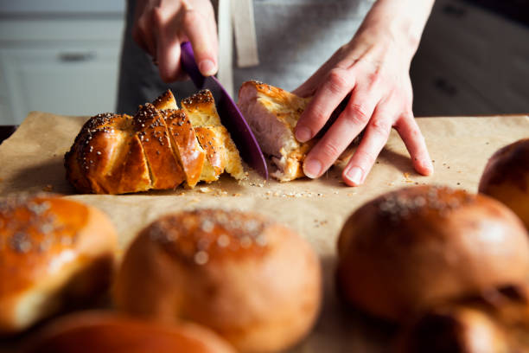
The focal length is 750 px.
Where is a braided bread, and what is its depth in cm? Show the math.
Pixel: (153, 147)
Opposite edges: (65, 163), (229, 135)
Span in pixels = sqrt((229 - 65)^2 + (163 - 135)^2) = 166 px
Physical span: about 13.4 cm
Depth = focal length * physical span / span in pixels = 750 * 13.4 / 166 = 60.5 cm
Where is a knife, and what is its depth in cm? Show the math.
Pixel: (227, 112)
Opposite edges: (182, 43), (267, 178)
Span in pixels = sqrt((267 - 182)^2 + (178 - 43)^2) = 160 px
Physical span: about 13.8 cm
Depth = focal length * physical span / span in pixels = 750 * 13.8 / 160 = 64.7 cm
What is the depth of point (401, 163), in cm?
66.4
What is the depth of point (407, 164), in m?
0.661
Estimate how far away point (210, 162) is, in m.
0.615
